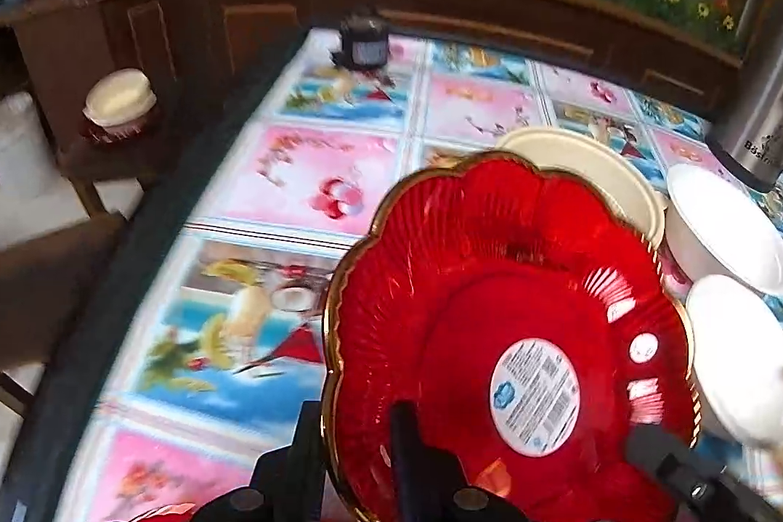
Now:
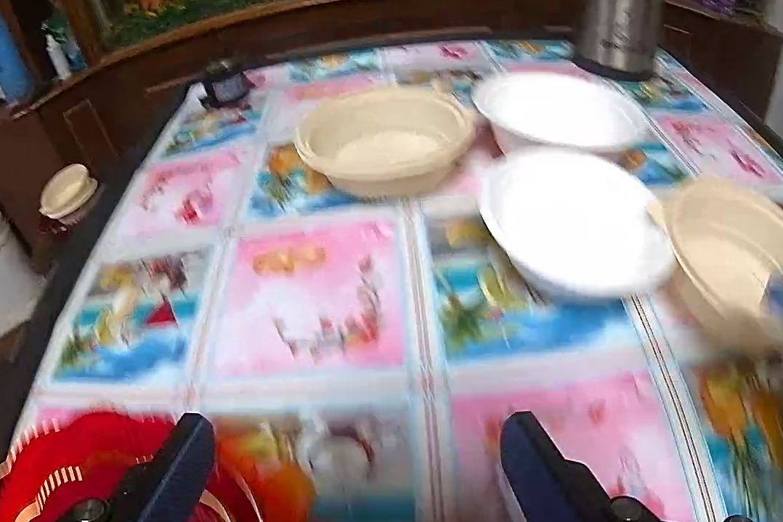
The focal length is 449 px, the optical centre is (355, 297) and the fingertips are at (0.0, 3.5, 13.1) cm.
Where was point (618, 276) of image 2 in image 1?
[762, 430]
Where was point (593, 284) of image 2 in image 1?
[745, 430]
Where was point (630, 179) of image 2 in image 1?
[781, 331]
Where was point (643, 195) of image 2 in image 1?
out of view
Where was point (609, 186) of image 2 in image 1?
[765, 331]
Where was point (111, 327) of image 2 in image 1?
[227, 342]
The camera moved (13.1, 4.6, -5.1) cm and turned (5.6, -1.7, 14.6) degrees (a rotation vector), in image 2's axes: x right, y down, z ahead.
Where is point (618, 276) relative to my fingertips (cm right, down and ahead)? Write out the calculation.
Match in image 1: (762, 430)
Lens distortion: too large to triangulate
Estimated depth ≈ 22.4 cm
Right of the camera ≈ 15.0 cm
Down from the camera ≈ -1.1 cm
Offset = (right, down, depth) - fingertips = (15.0, -1.1, 22.4) - (0.0, 3.5, 13.1) = (15.0, -4.6, 9.3) cm
Would the fingertips close on that exact spot? no
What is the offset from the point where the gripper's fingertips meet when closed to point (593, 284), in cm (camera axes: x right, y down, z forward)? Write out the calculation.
Match in image 1: (745, 430)
Lens distortion: too large to triangulate
Estimated depth ≈ 21.3 cm
Right of the camera ≈ 12.6 cm
Down from the camera ≈ -0.7 cm
Offset = (right, down, depth) - fingertips = (12.6, -0.7, 21.3) - (0.0, 3.5, 13.1) = (12.6, -4.2, 8.2) cm
Would the fingertips close on that exact spot? no
